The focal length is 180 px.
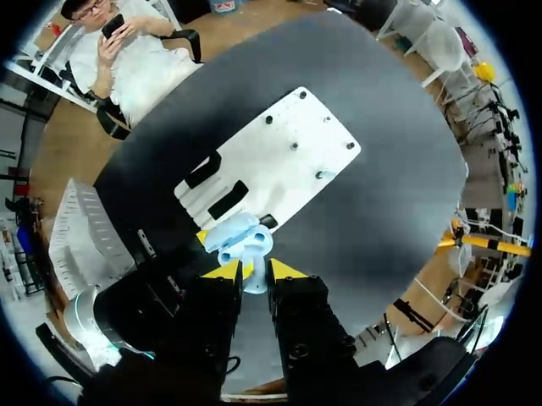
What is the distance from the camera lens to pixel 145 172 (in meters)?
0.287

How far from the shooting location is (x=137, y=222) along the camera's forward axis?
0.935ft

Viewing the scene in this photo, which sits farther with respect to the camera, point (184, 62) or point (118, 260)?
point (184, 62)

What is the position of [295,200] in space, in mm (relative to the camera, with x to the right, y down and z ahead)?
(52, 4, 274)

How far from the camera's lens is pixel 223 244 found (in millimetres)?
140

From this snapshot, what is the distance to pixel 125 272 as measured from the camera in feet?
0.799

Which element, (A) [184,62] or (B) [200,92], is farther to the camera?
(A) [184,62]

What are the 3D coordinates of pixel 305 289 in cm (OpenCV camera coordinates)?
(2.2, 4.7, 8.0)

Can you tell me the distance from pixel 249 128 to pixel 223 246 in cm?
20.6

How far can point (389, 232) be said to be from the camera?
275mm

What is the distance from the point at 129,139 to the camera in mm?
291

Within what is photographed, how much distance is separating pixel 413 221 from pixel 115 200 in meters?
0.631

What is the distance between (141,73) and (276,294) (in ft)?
2.770

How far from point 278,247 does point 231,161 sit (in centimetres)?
15.6

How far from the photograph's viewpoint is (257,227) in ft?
0.459

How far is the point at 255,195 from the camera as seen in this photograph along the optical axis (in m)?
0.275

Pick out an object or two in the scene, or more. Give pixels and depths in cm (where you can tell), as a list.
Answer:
- small light blue earbud (254,277)
- case (236,235): 13.9 cm
